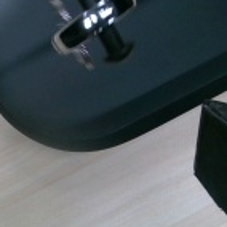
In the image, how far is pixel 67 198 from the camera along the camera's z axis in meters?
0.281

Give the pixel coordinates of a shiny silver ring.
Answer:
[95, 16]

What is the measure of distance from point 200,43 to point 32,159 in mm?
160

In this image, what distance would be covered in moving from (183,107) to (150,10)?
0.080 m

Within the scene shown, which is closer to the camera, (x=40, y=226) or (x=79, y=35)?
(x=79, y=35)

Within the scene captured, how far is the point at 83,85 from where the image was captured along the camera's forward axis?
0.269 meters

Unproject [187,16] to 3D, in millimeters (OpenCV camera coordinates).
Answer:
(56, -75, 281)

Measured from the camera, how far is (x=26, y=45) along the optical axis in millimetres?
250

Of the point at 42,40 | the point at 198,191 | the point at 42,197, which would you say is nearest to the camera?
the point at 42,40

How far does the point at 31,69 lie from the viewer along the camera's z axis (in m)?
0.255

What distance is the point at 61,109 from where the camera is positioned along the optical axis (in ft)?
0.876

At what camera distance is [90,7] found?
0.276ft

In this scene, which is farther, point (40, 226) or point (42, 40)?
point (40, 226)

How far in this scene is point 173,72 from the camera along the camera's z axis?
0.939 ft

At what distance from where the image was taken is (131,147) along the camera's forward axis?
28.9 cm

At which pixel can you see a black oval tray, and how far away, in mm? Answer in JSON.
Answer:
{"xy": [224, 13], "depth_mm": 289}

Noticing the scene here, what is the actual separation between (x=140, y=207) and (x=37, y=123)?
111mm

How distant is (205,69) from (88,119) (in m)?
0.101

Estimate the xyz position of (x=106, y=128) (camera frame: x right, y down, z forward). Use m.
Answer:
(-0.007, 0.012, 0.280)
